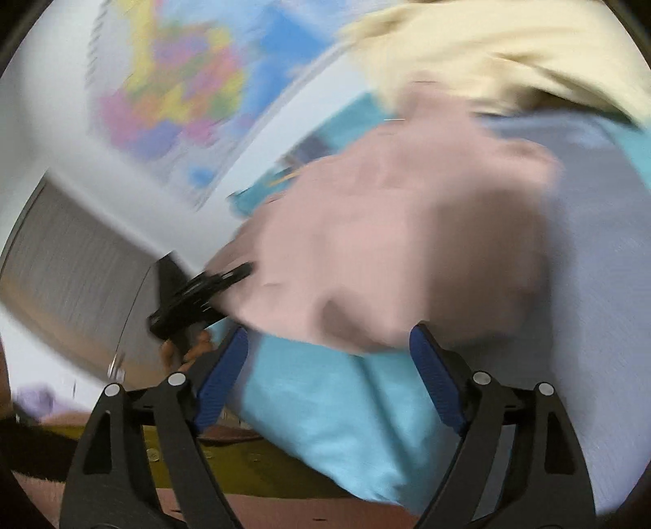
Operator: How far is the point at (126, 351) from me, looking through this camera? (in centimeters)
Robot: Around 108.8 cm
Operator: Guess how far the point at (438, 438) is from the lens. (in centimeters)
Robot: Around 11.2 cm
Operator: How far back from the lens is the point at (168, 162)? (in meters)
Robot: Around 0.662 m
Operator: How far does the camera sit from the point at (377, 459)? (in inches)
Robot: Around 5.0 in
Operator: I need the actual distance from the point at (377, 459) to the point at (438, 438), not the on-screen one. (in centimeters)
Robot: Around 4.5 cm
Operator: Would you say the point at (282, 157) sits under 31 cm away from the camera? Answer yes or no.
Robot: No
